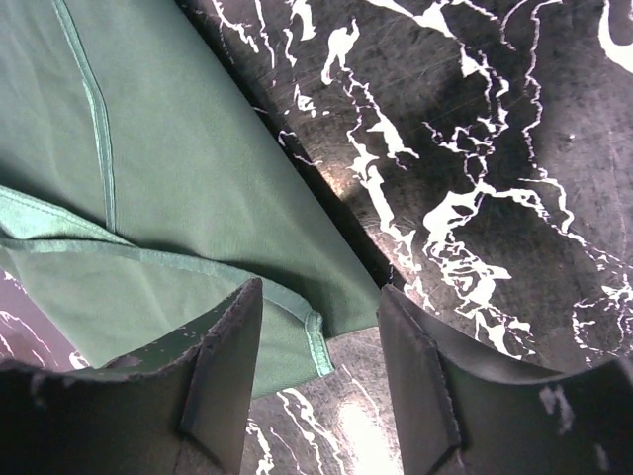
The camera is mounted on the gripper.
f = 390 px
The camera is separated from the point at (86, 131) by 209 millimetres.
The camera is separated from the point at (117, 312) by 245 millimetres.
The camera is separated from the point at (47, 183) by 237 millimetres.
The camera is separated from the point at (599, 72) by 122 millimetres.
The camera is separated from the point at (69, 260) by 243 millimetres.
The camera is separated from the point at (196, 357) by 80 millimetres.
